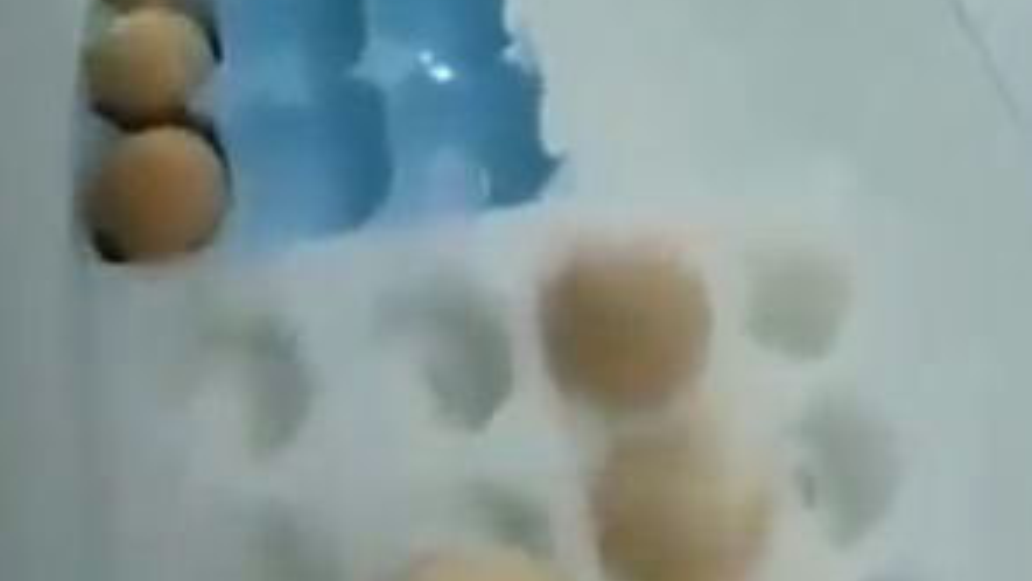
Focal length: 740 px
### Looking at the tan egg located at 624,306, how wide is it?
I'd estimate 0.042 meters.

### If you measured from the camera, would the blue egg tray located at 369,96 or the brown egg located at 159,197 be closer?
That's the brown egg.

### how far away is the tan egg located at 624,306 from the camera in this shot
0.174 meters.

